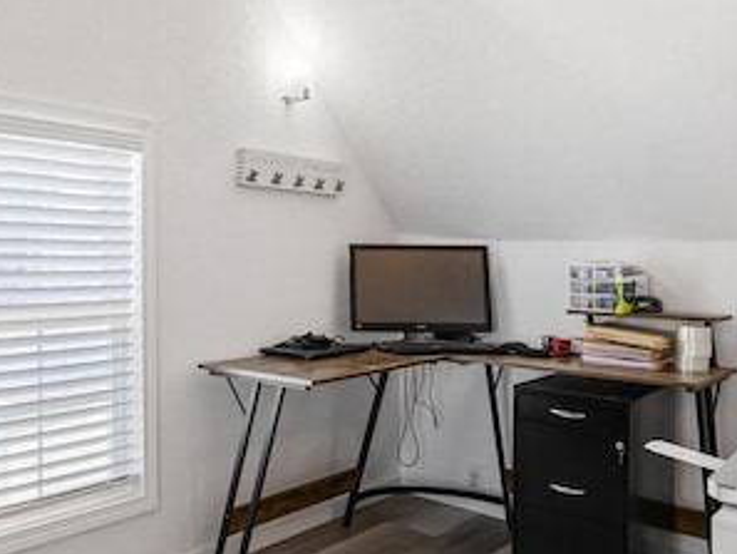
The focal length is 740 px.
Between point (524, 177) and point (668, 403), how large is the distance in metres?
1.08

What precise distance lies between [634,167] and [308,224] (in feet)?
4.44

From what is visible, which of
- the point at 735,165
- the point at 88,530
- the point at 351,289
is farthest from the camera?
the point at 351,289

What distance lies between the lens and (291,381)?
255cm

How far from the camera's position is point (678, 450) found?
7.79 feet

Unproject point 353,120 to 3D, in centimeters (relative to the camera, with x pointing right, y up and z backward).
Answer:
(-9, 75, -358)

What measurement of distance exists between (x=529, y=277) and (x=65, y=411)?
227cm

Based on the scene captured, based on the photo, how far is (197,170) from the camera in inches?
113

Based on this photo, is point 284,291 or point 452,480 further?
point 452,480

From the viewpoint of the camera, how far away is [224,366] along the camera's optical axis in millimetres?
2796

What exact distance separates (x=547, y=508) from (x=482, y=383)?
103cm

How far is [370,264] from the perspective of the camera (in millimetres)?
3632

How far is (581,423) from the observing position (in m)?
2.84

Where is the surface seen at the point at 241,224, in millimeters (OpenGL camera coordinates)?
(-550, 222, -3093)

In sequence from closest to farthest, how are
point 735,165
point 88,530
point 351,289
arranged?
point 88,530 → point 735,165 → point 351,289

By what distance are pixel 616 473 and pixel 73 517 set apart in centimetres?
188

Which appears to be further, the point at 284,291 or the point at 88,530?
the point at 284,291

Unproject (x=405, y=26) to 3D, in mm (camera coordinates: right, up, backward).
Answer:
(127, 1014, -3062)

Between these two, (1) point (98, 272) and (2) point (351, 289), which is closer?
(1) point (98, 272)

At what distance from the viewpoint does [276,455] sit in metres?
3.28

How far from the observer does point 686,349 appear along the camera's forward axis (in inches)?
121

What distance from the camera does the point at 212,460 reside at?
297cm

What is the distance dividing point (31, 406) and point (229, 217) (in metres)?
1.13
